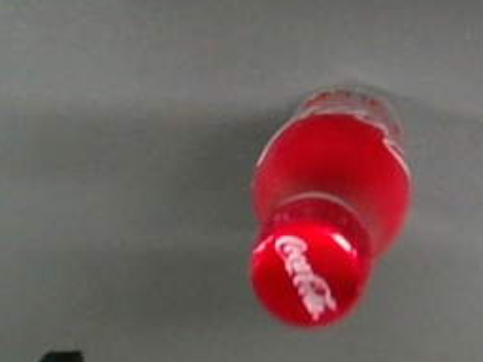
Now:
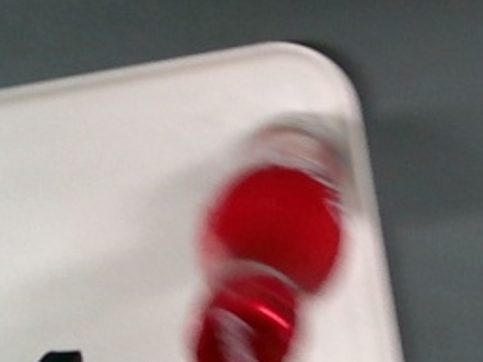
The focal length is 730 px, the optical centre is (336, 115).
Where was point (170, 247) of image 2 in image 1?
out of view
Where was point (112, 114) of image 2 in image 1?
out of view
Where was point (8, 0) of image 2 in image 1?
out of view
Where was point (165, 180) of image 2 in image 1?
out of view
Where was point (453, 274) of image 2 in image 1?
out of view
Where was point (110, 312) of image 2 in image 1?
out of view
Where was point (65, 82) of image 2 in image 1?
out of view
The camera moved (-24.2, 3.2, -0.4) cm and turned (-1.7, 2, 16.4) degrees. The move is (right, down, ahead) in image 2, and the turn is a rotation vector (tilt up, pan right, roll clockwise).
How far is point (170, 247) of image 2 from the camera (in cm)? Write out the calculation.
Match in image 1: out of view, so can't triangulate
Depth ≈ 35.3 cm
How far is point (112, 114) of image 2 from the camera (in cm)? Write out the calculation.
Match in image 1: out of view, so can't triangulate
Depth ≈ 34.2 cm
